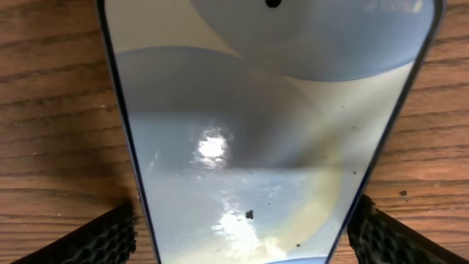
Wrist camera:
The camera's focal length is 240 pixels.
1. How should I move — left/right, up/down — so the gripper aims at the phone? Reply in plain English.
To center the phone on the tool axis, the gripper moves 0.3 inches to the right and 2.2 inches up.
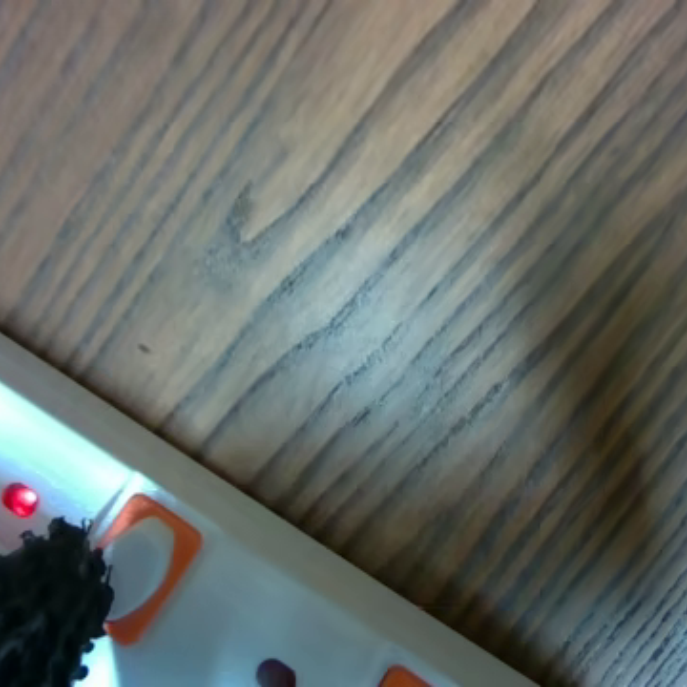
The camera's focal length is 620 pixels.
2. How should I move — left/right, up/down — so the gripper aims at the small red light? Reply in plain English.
To center the small red light on the tool axis, the gripper moves 2.7 inches to the left and 0.1 inches up.
